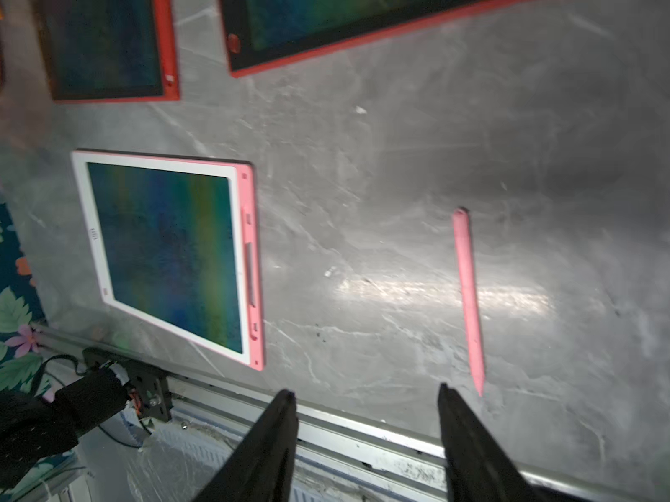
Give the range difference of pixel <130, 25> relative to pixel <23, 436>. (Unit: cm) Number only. -6.4
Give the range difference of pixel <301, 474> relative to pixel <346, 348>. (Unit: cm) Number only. 6.1
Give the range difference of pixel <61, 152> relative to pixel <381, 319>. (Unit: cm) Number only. 16.2
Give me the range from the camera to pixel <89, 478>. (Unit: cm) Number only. 63.6
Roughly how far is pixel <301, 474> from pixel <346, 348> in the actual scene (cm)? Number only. 16.0
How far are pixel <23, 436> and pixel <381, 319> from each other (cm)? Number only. 41.6
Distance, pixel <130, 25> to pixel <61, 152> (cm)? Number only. 21.0
